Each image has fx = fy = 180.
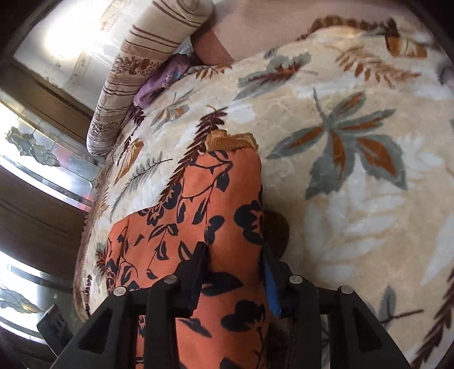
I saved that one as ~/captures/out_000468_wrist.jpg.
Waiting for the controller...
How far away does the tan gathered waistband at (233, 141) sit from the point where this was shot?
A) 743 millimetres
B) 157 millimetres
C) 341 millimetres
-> B)
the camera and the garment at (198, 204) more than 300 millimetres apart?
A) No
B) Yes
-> A)
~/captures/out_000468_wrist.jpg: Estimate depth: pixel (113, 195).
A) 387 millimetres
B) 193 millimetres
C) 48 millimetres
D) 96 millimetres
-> A)
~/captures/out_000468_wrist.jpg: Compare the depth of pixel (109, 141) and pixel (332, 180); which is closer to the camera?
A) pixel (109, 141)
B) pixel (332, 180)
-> B)
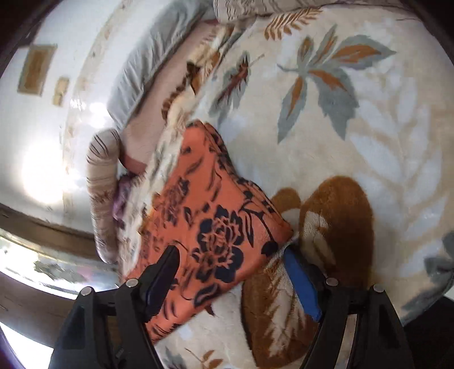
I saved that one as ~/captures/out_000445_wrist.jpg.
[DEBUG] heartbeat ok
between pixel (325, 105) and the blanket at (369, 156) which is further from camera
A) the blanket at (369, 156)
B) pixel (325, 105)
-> B)
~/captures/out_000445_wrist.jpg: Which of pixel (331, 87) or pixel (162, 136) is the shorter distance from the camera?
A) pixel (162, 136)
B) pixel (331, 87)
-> B)
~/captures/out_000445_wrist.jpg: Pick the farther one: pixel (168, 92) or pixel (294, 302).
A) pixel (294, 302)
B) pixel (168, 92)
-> B)
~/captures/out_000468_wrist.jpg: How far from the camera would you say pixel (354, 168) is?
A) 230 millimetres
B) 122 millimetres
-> B)
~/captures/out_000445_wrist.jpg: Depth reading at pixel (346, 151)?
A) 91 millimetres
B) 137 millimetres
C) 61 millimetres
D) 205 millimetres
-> A)
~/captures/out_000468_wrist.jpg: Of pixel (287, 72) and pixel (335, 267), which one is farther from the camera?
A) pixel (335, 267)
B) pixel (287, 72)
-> B)
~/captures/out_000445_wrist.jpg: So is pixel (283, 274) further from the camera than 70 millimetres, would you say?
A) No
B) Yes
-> B)
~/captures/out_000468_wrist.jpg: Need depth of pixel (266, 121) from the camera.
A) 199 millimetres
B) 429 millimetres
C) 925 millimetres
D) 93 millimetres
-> A)
